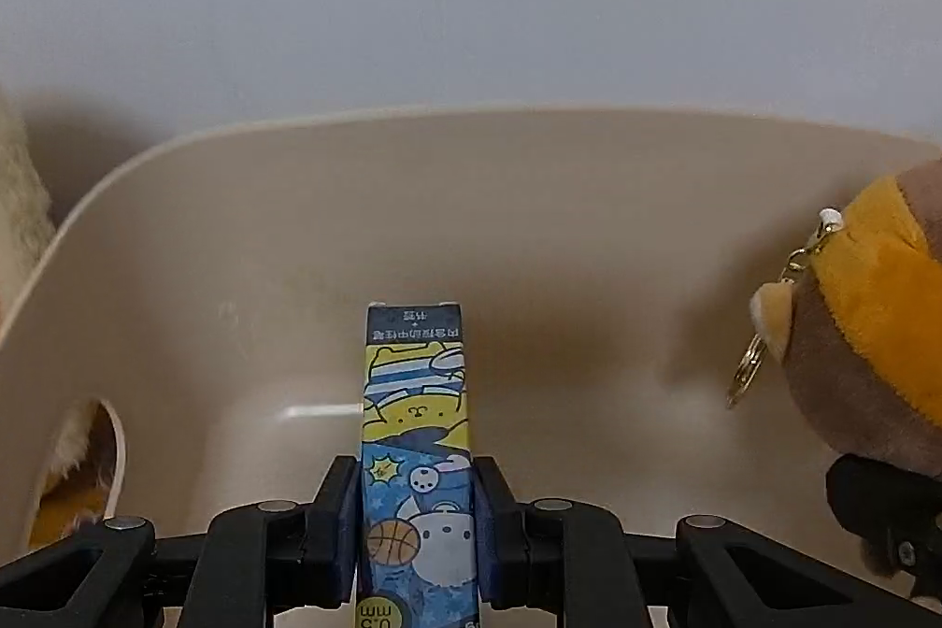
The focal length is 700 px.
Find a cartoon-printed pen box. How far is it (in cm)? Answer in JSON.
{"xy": [419, 592], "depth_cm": 11.5}
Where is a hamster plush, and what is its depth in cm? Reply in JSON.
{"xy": [918, 342], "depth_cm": 10.9}
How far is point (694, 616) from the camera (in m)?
0.081
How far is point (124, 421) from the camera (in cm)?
16.6
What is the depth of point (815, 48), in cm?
31.2
